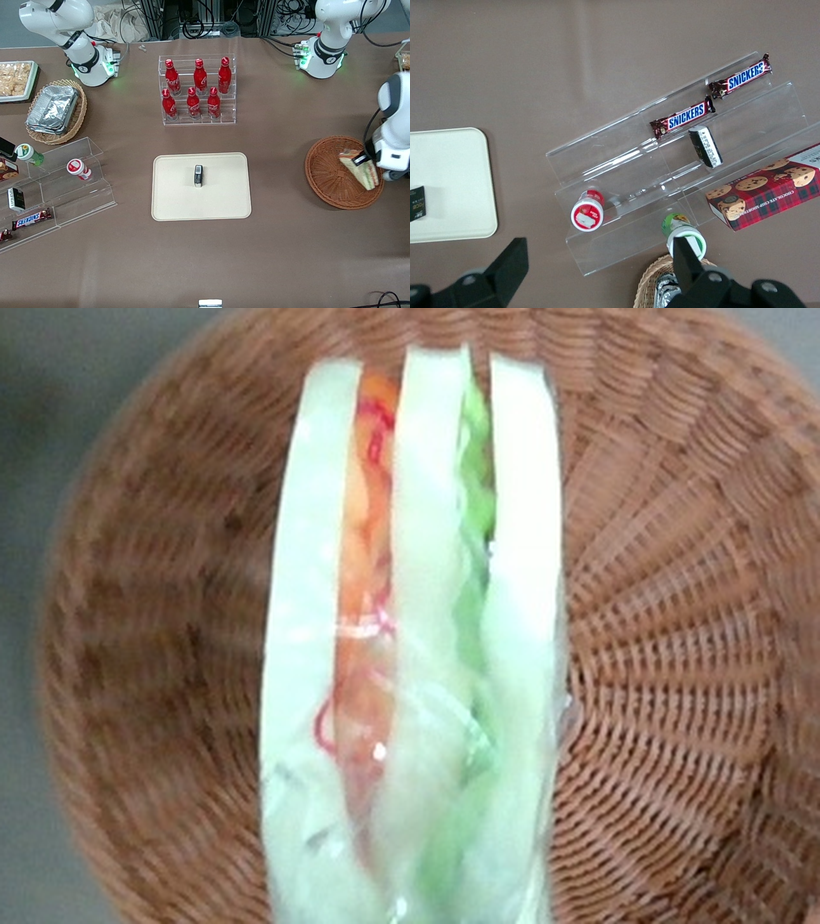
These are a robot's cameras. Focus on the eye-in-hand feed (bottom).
the surface at (728, 389) / the wrapped sandwich at (412, 743) distance (centimeters): 19.1
camera proximity the wrapped sandwich at (412, 743) vs the surface at (684, 344): wrapped sandwich at (412, 743)
camera depth of the surface at (285, 537) (centimeters): 14.0
the surface at (684, 344) to the surface at (197, 495) straight line (centimeters): 17.1
the surface at (728, 389) z-depth (centimeters): 26.8
distance camera to the surface at (268, 920) (centimeters): 35.9
